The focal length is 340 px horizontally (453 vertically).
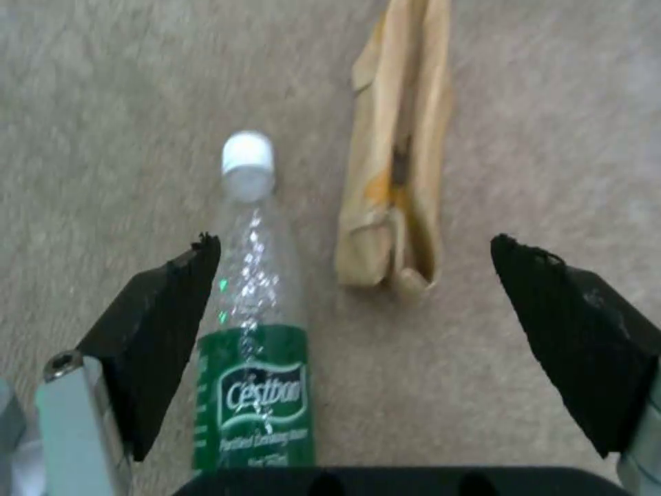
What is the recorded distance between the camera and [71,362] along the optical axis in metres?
0.068

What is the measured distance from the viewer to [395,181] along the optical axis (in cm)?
21.3

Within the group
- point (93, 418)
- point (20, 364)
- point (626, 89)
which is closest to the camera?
point (93, 418)

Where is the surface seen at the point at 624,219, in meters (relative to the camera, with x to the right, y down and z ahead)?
(0.234, -0.017, 0.266)

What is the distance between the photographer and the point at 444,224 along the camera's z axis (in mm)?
247

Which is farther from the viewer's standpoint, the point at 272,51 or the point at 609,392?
the point at 272,51

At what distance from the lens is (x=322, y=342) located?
220mm

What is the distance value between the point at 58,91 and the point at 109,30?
48 millimetres

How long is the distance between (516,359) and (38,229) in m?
0.322

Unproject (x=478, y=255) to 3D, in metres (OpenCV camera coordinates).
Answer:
(0.108, 0.004, 0.245)

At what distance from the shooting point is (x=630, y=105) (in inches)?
11.37

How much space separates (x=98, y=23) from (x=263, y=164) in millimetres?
154

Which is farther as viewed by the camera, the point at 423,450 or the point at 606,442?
the point at 423,450

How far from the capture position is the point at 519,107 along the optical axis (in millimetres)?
274

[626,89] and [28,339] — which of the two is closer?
[28,339]

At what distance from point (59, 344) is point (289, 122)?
180 mm

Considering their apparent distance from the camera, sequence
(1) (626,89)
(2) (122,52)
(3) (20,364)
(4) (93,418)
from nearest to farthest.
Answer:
(4) (93,418) → (3) (20,364) → (2) (122,52) → (1) (626,89)

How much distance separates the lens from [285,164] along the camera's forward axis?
24.1 cm

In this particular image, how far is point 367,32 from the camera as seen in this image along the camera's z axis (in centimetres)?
27.1

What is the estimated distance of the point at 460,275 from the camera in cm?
24.0

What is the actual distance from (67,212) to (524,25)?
0.370m

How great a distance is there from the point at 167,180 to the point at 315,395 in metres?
0.146

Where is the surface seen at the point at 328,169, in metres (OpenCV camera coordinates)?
(-0.002, -0.043, 0.244)
